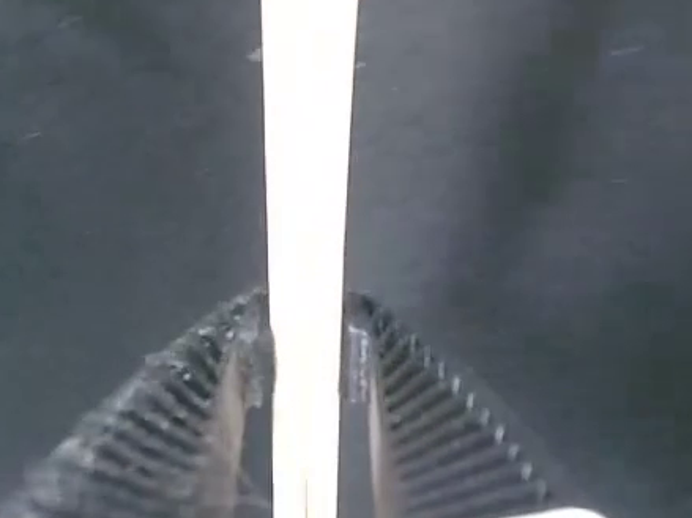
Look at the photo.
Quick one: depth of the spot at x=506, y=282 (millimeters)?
Approximately 193mm.
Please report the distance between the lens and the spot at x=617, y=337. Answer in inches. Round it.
Close to 8in.
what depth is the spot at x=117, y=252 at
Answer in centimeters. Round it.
19cm or so.
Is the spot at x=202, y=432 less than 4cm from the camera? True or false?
false
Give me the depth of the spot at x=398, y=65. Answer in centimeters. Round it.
Approximately 18cm.
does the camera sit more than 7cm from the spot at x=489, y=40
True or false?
true
